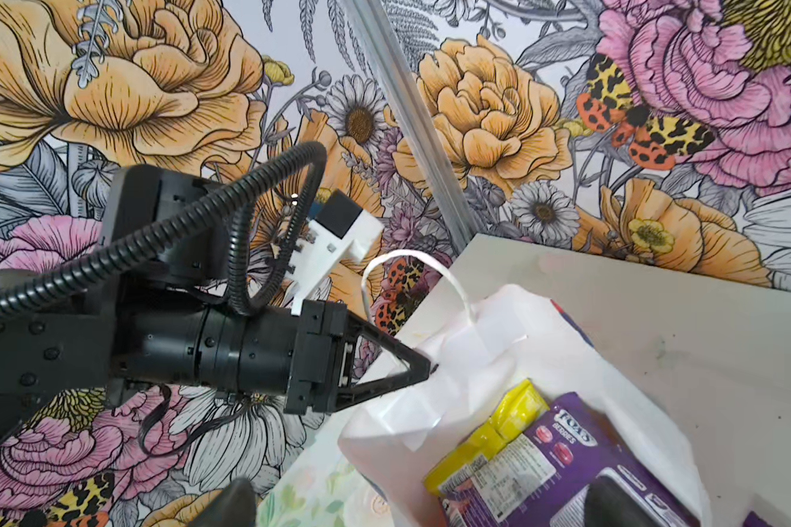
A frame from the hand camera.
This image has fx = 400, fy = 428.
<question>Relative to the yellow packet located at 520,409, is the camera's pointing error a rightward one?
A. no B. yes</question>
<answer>A</answer>
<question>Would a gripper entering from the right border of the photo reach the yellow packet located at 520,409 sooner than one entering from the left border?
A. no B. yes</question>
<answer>B</answer>
